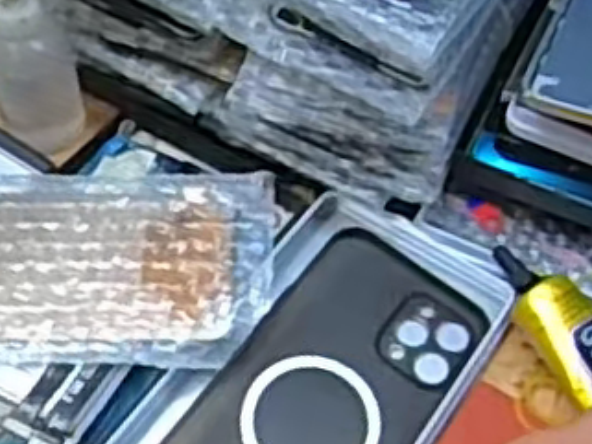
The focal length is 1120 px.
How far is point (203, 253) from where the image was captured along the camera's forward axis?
46.6 cm

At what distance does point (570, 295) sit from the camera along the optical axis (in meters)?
0.45

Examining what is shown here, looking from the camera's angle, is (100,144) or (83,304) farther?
(100,144)

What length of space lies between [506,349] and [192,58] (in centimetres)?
18.3

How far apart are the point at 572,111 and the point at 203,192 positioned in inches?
6.39

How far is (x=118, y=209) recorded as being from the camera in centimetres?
47.8

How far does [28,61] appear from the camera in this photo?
48.7 centimetres

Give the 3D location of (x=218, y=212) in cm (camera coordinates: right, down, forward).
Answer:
(-3.2, -0.4, 47.8)

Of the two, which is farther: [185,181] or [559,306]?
[185,181]

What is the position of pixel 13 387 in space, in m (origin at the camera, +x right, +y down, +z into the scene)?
(-0.107, 0.063, 0.447)

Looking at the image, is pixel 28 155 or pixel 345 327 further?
pixel 28 155

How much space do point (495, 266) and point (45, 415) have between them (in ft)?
0.62

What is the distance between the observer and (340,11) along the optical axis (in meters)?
0.41

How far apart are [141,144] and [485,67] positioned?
0.16 meters

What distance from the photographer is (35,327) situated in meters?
0.44

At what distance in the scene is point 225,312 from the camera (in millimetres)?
455

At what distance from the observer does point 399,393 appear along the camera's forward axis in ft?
1.50

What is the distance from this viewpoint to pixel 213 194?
0.49 m

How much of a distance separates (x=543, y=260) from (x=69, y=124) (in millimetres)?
226

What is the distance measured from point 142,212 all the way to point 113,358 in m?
0.07

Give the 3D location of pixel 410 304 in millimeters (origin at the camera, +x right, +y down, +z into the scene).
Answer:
(49, 35, 477)
